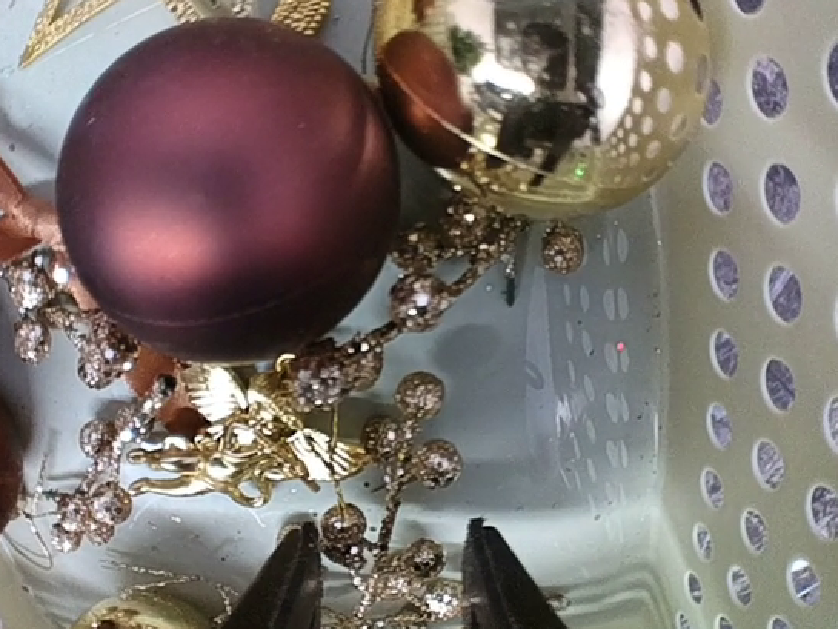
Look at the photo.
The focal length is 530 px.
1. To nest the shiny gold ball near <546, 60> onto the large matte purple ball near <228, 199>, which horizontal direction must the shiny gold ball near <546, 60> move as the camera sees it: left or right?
left
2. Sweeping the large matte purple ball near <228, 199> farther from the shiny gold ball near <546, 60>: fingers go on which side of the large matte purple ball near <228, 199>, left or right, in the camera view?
right
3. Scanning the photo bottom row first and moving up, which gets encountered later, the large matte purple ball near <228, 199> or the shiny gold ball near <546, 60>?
the shiny gold ball
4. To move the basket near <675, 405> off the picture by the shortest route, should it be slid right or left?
right
